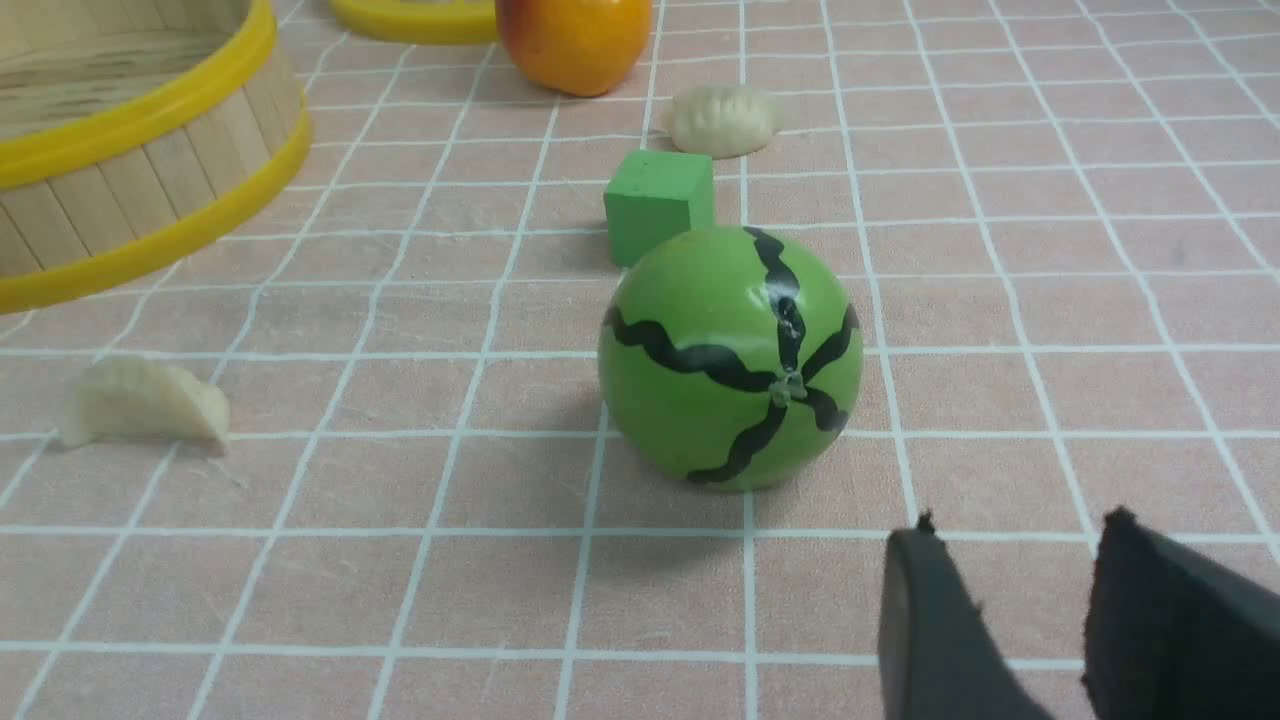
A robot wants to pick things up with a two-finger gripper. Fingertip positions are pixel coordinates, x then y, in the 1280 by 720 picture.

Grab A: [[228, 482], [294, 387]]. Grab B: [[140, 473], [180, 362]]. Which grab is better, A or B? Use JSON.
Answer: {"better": "B", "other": "misses"}

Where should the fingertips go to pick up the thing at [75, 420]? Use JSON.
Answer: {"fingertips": [[36, 419], [256, 407]]}

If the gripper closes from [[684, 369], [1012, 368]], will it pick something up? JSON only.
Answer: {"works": false, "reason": "finger_hits_object"}

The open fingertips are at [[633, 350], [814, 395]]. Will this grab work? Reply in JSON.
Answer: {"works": false, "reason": "too_narrow"}

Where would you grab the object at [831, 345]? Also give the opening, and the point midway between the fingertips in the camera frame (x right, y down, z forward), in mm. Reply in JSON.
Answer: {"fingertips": [[577, 357], [892, 357]], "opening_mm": 89, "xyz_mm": [21, -5, 256]}

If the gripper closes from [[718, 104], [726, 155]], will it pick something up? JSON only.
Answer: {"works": true}

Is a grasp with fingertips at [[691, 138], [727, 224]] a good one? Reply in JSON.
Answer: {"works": false, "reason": "finger_hits_object"}

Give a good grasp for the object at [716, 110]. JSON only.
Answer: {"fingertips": [[661, 153], [789, 101]]}

